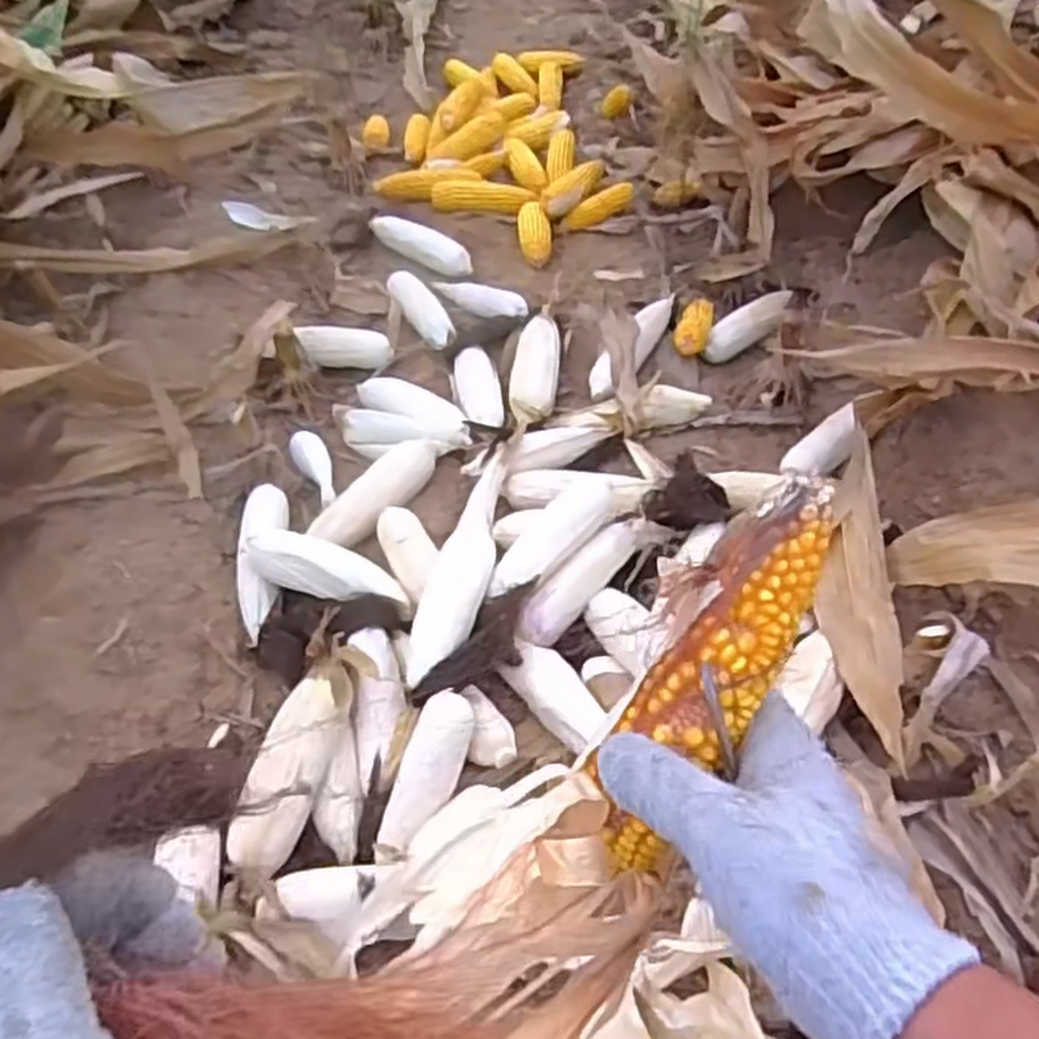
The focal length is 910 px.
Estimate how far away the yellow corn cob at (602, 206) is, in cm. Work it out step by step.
Opposite edges: (560, 225), (634, 188)
True span ≈ 14.1 cm
Span in pixels = sqrt((634 - 560)^2 + (225 - 188)^2) = 83 px
Distance = focal length * true span / span in pixels = 910 * 14.1 / 83 = 154.6 cm
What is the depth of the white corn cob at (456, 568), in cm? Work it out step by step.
Opposite edges: (504, 447), (411, 688)
True span ≈ 28.4 cm
Span in pixels = sqrt((504 - 411)^2 + (688 - 447)^2) = 258 px
Distance = focal length * true span / span in pixels = 910 * 28.4 / 258 = 100.2 cm
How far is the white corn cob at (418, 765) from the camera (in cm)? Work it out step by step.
Opposite edges: (451, 690), (394, 858)
True span ≈ 16.3 cm
Span in pixels = sqrt((451 - 394)^2 + (858 - 690)^2) = 177 px
Distance = focal length * true span / span in pixels = 910 * 16.3 / 177 = 83.8 cm
